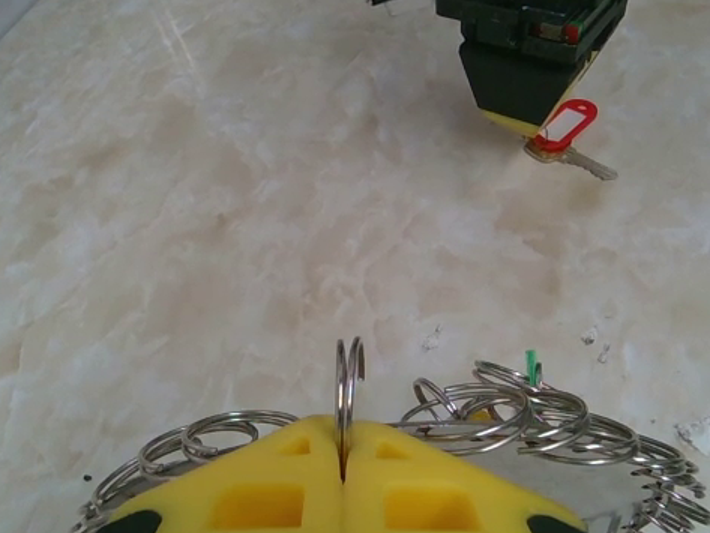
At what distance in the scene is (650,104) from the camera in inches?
13.67

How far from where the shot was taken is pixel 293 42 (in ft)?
1.504

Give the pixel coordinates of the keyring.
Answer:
(590, 442)

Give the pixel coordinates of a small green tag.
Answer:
(532, 364)

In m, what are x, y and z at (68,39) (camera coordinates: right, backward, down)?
(-0.270, -0.536, -0.213)

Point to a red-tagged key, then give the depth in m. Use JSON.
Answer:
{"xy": [565, 126], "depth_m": 0.343}

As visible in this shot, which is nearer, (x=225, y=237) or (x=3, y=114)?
(x=225, y=237)

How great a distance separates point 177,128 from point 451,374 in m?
0.273

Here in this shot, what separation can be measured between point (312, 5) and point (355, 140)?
17.6 cm

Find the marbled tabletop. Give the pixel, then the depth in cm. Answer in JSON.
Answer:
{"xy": [170, 201], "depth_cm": 38.2}

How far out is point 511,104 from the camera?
0.984 ft

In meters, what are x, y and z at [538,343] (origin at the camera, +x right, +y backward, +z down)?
(0.085, -0.278, 0.035)

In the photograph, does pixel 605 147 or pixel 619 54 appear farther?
pixel 619 54

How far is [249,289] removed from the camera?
1.078 ft

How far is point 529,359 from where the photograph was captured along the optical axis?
0.265 metres

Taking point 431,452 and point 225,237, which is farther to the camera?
point 225,237

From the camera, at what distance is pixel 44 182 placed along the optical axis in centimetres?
42.0

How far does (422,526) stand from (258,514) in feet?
0.067

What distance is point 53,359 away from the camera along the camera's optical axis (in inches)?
12.88

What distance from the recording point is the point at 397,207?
1.116ft

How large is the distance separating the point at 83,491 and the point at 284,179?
0.670ft
